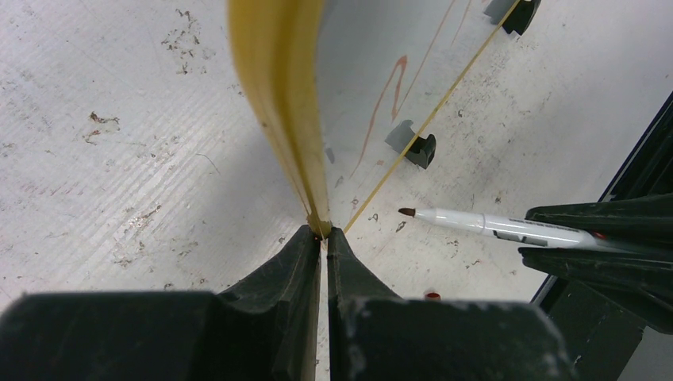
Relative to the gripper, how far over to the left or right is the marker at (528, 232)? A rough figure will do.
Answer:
Roughly 9 cm right.
